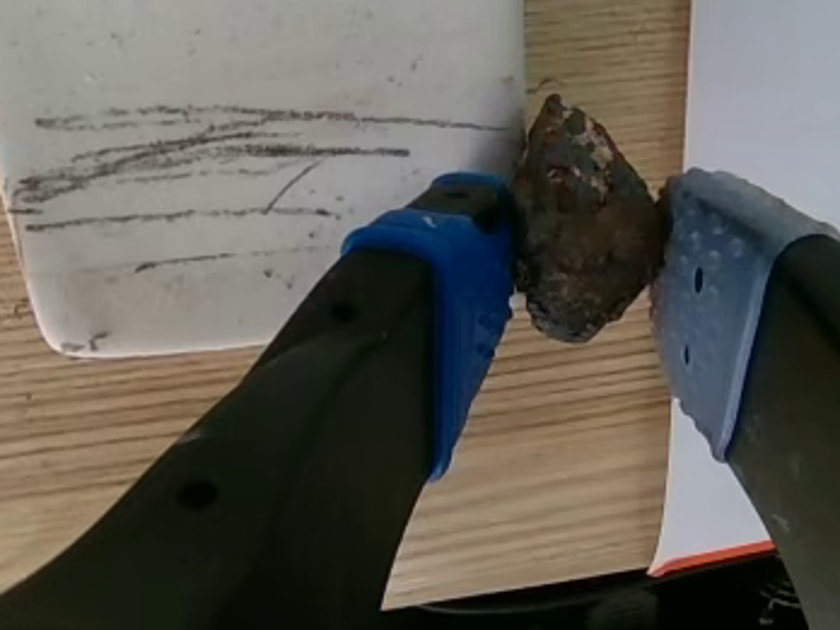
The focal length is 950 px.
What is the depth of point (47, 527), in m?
0.141
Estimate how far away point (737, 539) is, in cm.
16.8
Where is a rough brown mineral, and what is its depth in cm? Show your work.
Pixel: (590, 218)
Opposite edges: (516, 221), (658, 213)
Span in the image = √((658 − 516)² + (221 − 213)²) = 142 px
Actual span ≈ 2.0 cm
Depth = focal length × actual span / span in the image = 950 × 2.0 / 142 = 13.4 cm
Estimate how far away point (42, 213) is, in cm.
10.5
